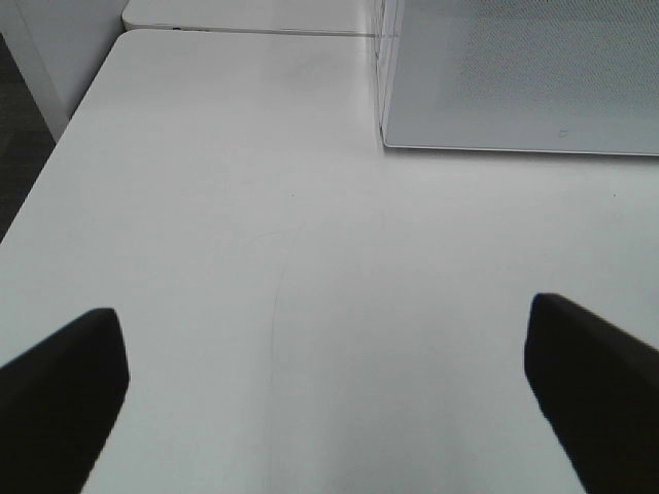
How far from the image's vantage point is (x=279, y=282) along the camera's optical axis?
0.425 metres

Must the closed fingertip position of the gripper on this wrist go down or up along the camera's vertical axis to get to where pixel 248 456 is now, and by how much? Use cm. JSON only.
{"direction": "down", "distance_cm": 11.9}

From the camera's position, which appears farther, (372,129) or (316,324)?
(372,129)

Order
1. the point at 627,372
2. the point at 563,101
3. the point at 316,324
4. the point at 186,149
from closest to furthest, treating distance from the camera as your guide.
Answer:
the point at 627,372
the point at 316,324
the point at 563,101
the point at 186,149

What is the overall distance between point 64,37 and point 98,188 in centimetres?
20.5

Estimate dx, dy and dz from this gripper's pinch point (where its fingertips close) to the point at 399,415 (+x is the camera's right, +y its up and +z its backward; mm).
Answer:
(49, -99, -230)

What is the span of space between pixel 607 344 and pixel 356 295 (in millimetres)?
326

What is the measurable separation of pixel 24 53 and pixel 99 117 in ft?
0.306

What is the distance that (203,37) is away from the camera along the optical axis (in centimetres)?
70.0

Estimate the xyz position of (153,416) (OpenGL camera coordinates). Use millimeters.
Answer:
(-118, -131, -349)

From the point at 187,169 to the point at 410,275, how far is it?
0.827ft

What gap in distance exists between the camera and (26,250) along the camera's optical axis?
44.7cm

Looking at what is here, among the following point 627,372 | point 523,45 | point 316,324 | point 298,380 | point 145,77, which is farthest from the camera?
point 145,77

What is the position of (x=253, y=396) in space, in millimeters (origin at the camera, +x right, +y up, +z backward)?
(-52, -121, -359)

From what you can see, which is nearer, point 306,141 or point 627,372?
point 627,372

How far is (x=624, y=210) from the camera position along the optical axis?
18.95 inches

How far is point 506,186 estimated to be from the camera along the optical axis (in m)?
0.503

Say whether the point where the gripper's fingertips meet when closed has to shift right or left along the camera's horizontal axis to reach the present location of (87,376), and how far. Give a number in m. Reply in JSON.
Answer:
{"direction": "left", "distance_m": 0.048}

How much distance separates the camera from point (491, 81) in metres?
0.460

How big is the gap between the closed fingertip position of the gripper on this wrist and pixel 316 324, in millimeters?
282

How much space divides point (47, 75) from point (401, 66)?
0.379 m

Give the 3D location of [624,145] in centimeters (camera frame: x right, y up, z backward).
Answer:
(29.6, 7.9, -51.2)

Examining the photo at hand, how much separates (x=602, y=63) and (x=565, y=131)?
7.5 cm

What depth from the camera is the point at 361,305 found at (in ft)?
1.346

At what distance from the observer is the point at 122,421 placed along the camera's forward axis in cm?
34.7

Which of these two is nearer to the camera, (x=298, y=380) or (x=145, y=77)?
(x=298, y=380)

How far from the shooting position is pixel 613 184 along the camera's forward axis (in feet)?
1.656
